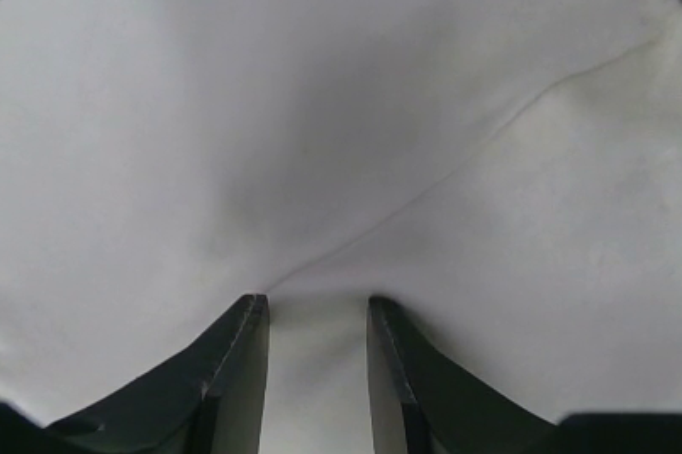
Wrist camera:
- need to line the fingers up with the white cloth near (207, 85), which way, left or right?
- left
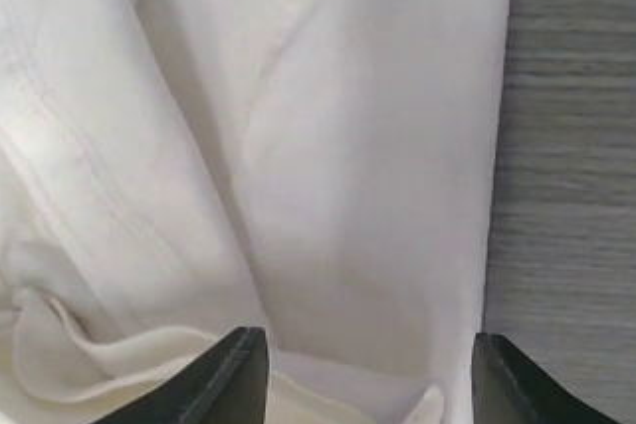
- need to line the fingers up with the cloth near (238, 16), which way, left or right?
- left
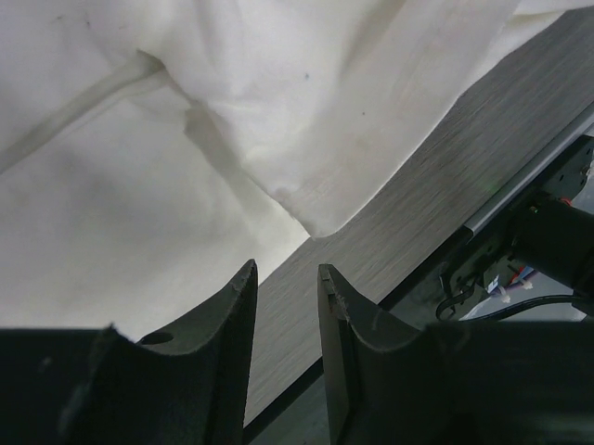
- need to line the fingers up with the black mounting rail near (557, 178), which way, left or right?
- right
